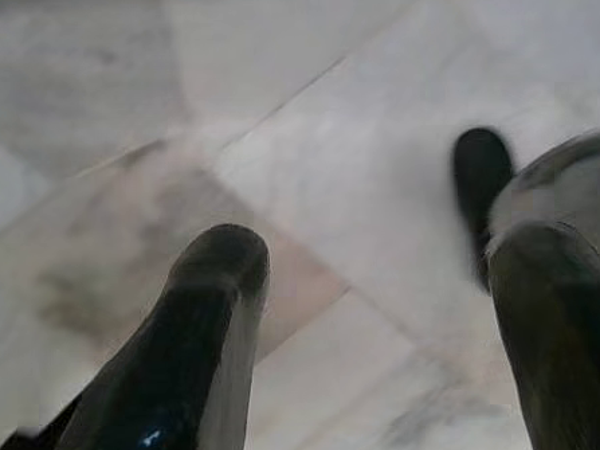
Prompt: Could you tell me how far apart the surface at [483, 364] and the surface at [524, 82] really are?
Response: Roughly 32 cm

Prompt: Could you tell me how far apart the surface at [180, 90] and the surface at [475, 28] really are?
Response: Roughly 33 cm

Prompt: Could you tell me how far apart the surface at [254, 105] and the surface at [384, 218] really are?
Response: Roughly 19 cm

Prompt: i need the depth for the surface at [475, 28]
Response: Roughly 56 cm

Prompt: Estimate the camera's range to the surface at [384, 218].
Response: Roughly 61 cm

